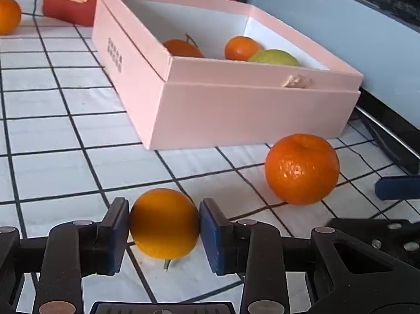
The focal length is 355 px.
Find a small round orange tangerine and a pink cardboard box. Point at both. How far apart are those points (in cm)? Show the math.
Small round orange tangerine: at (164, 222), depth ≈ 13.4 cm
Pink cardboard box: at (248, 113), depth ≈ 24.5 cm
Offset across the image ≈ 7.6 cm
Depth offset = 24.5 - 13.4 = 11.1 cm
Straight-line distance = sqrt(offset across the image^2 + depth offset^2) = sqrt(7.6^2 + 11.1^2) = 13.5 cm
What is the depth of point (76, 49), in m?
0.352
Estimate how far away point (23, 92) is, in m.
0.262
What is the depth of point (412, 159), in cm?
27.0
